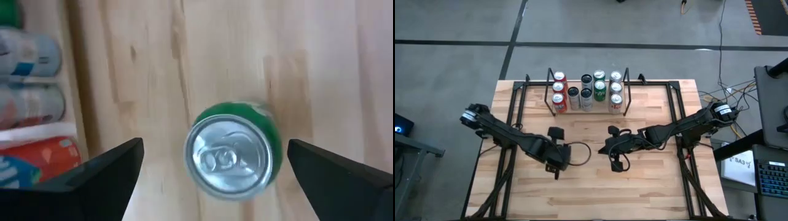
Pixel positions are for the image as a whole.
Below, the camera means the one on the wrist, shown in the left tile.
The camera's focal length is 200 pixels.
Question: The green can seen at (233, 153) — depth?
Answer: Roughly 11.6 centimeters.

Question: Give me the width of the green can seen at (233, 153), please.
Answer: Roughly 5.9 centimeters.

